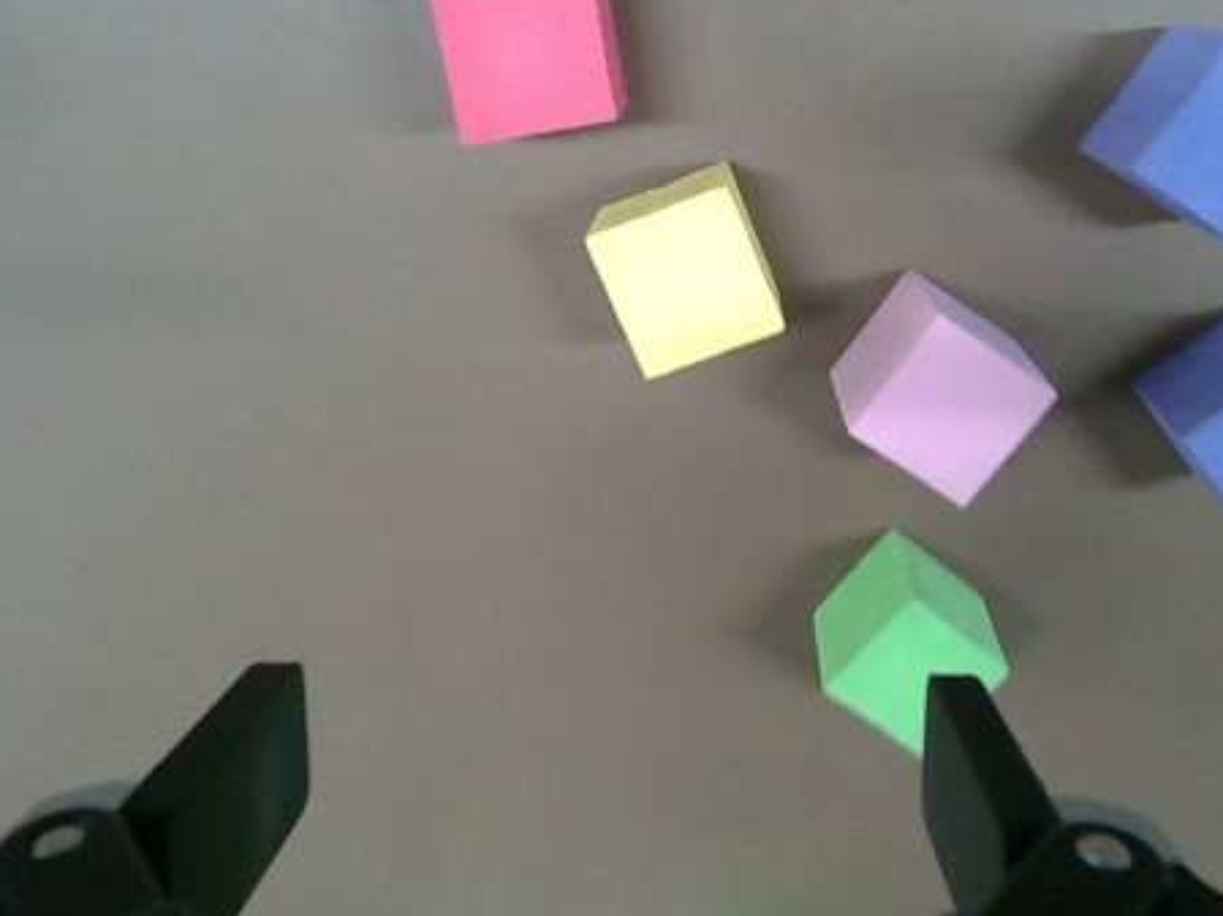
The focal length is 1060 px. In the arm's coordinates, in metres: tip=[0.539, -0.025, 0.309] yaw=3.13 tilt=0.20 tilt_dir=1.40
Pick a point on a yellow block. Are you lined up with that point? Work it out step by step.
Yellow block: at (678, 256)
Spot straight below the gripper: (676, 303)
Gap right in the image: about 0.001 m
Gap up in the image: about 0.018 m
Image right, in the arm's axes = (cos(yaw), sin(yaw)) = (cos(3.13), sin(3.13)) = (-1.000, 0.012)
Image up, in the arm's axes = (-sin(yaw), cos(yaw)) = (-0.012, -1.000)
Move = gap right * image right + gap up * image up = 0.001 * (-1.000, 0.012) + 0.018 * (-0.012, -1.000) = (-0.001, -0.018) m
Goal = tip + move = (0.539, -0.025) + (-0.001, -0.018) = (0.538, -0.043) m
Distance to move = sqrt((-0.001)^2 + (-0.018)^2) = 0.018 m
Lined up (within 0.02 m)? 0.018 < 0.02, so yes
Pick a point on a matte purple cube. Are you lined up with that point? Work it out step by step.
Matte purple cube: at (1213, 126)
Spot straight below the gripper: (676, 303)
Gap right in the image: about 0.199 m
Gap up in the image: about 0.066 m
Image right, in the arm's axes = (cos(yaw), sin(yaw)) = (cos(3.13), sin(3.13)) = (-1.000, 0.012)
Image up, in the arm's axes = (-sin(yaw), cos(yaw)) = (-0.012, -1.000)
Move = gap right * image right + gap up * image up = 0.199 * (-1.000, 0.012) + 0.066 * (-0.012, -1.000) = (-0.200, -0.064) m
Goal = tip + move = (0.539, -0.025) + (-0.200, -0.064) = (0.339, -0.089) m
Distance to move = sqrt((-0.200)^2 + (-0.064)^2) = 0.210 m
Lined up (within 0.02 m)? 0.210 >= 0.02, so no
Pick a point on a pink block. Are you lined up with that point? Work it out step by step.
Pink block: at (525, 33)
Spot straight below the gripper: (676, 303)
Gap right in the image: about -0.053 m
Gap up in the image: about 0.102 m
Image right, in the arm's axes = (cos(yaw), sin(yaw)) = (cos(3.13), sin(3.13)) = (-1.000, 0.012)
Image up, in the arm's axes = (-sin(yaw), cos(yaw)) = (-0.012, -1.000)
Move = gap right * image right + gap up * image up = -0.053 * (-1.000, 0.012) + 0.102 * (-0.012, -1.000) = (0.052, -0.103) m
Goal = tip + move = (0.539, -0.025) + (0.052, -0.103) = (0.591, -0.128) m
Distance to move = sqrt(0.052^2 + (-0.103)^2) = 0.115 m
Lined up (within 0.02 m)? 0.115 >= 0.02, so no
